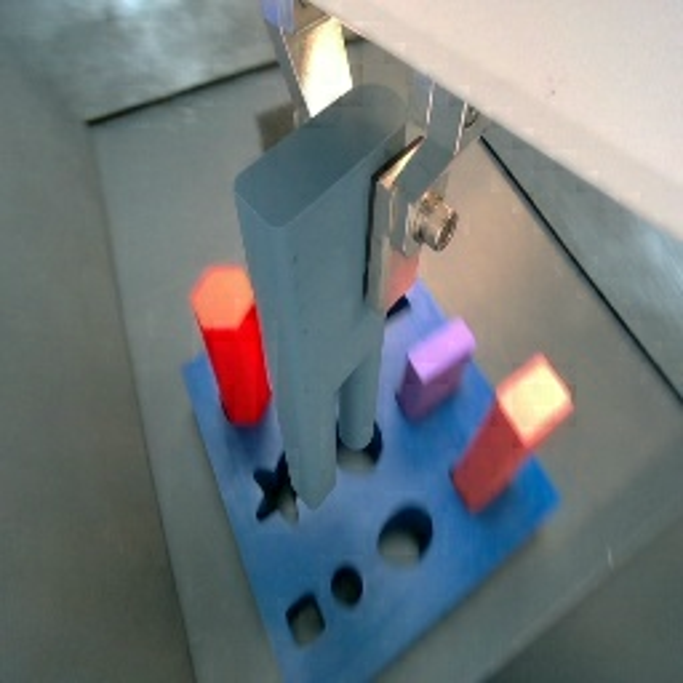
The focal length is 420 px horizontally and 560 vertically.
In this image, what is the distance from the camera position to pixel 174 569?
0.34 meters

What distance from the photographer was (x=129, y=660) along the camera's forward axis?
0.912ft

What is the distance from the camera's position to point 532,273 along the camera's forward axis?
484 millimetres

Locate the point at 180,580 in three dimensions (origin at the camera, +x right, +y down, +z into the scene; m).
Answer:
(-0.125, 0.144, 0.337)

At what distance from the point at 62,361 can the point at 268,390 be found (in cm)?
18.0

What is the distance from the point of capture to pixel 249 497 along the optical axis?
1.039 ft

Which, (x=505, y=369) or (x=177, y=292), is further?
(x=177, y=292)

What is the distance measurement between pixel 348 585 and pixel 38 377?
0.899ft

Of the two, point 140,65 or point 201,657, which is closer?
point 201,657

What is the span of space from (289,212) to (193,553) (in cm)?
30.1

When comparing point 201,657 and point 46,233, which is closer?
point 201,657

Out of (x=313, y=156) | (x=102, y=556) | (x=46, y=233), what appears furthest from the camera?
(x=46, y=233)

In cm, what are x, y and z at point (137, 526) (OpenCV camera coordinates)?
(-15.6, 10.9, 33.0)

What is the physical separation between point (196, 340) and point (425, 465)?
0.815ft

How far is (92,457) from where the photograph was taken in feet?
1.08

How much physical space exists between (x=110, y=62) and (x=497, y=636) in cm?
67.0

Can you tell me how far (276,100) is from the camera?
1.984ft

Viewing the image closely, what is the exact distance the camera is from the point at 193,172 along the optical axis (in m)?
0.54

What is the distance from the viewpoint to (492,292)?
470mm

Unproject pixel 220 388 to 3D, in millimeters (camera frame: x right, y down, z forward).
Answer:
(-85, 25, 314)

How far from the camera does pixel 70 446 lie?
32.2 centimetres

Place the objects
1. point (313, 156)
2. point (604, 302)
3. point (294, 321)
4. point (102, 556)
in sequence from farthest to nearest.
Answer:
point (604, 302)
point (102, 556)
point (294, 321)
point (313, 156)

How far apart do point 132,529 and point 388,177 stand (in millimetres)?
307
